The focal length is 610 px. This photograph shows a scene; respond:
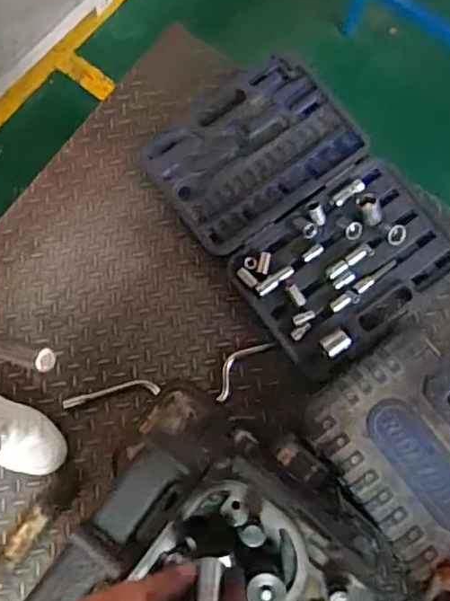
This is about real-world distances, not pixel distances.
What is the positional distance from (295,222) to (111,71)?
4.028 ft

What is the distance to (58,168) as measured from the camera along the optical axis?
1.199m

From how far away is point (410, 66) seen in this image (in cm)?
206.1

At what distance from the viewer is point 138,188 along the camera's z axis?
46.11 inches

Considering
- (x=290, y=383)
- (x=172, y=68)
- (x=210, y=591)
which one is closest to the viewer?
(x=210, y=591)

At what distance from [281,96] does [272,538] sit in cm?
89.4

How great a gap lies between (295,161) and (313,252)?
187 millimetres

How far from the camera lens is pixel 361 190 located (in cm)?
114.9

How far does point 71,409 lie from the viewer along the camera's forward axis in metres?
1.099

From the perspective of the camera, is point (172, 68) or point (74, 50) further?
point (74, 50)

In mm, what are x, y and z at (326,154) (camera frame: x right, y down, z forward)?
(196, -282, 1177)

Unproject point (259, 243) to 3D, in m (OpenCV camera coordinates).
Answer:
(0.063, -0.108, 1.132)

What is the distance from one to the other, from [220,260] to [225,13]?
1354mm

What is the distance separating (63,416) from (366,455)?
537 mm

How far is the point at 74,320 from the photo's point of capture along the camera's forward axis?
1143 millimetres

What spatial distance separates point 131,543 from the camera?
0.562 meters

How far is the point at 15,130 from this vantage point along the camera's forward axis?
197.5 cm

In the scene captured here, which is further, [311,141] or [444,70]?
[444,70]

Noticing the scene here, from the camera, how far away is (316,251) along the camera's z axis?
1126 mm

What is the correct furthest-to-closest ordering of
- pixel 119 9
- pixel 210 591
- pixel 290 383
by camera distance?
pixel 119 9 > pixel 290 383 > pixel 210 591

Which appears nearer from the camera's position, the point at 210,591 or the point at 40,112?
the point at 210,591

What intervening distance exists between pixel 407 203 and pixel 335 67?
119.6cm

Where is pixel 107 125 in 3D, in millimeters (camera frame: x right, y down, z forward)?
(-239, -357, 1209)
